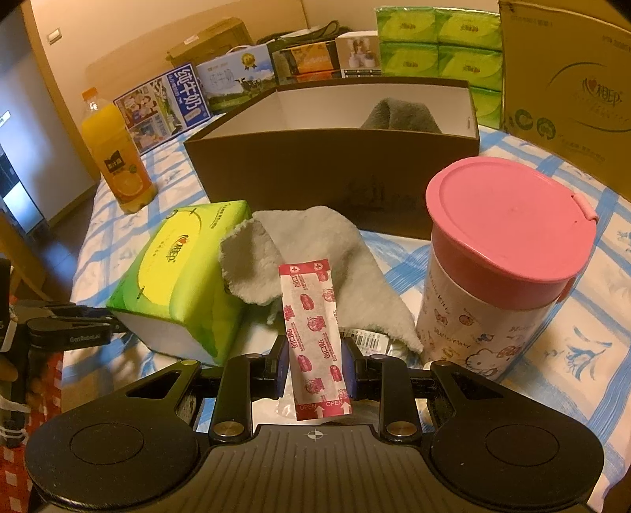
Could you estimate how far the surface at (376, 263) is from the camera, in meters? about 0.267 m
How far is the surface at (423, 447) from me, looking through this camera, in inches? about 2.1 in
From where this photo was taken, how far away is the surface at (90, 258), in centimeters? about 42.5 cm
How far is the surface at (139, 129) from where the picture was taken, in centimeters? about 73.7 cm
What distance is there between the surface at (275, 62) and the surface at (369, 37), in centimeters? about 33.3 cm
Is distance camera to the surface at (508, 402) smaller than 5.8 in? yes
